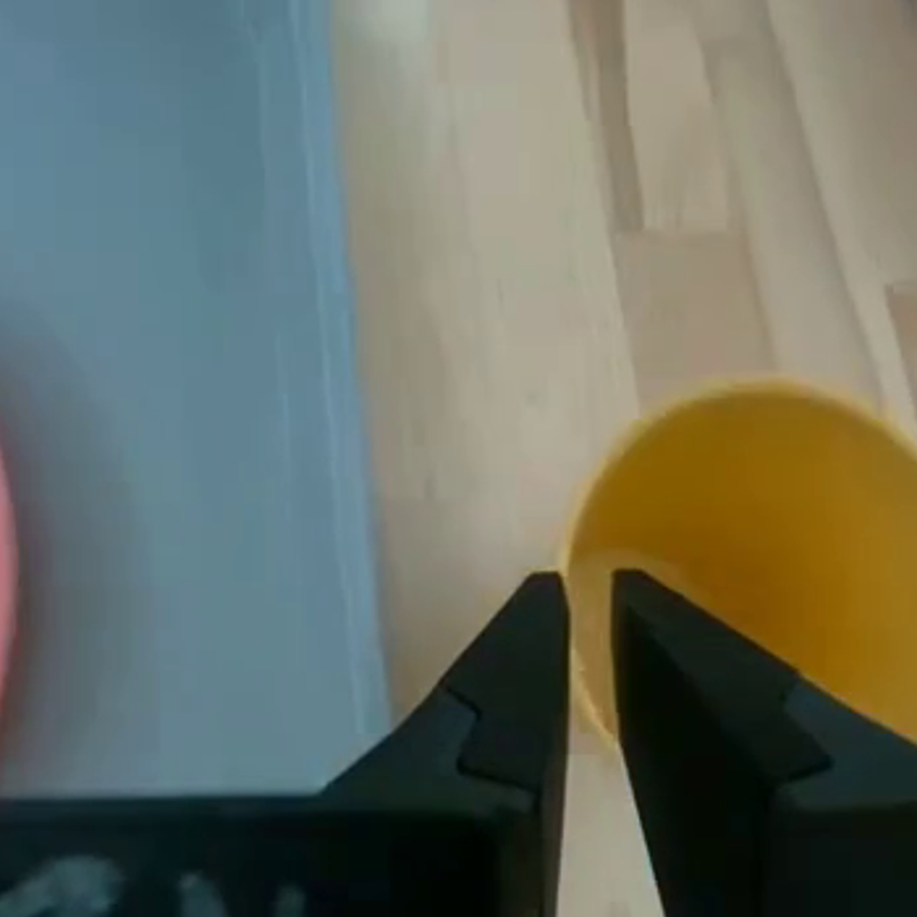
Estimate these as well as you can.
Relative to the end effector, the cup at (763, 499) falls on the right.
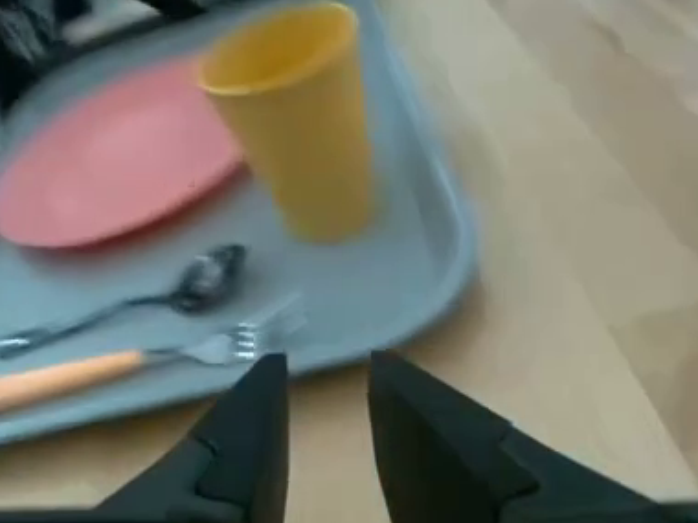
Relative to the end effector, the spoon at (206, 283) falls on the left.
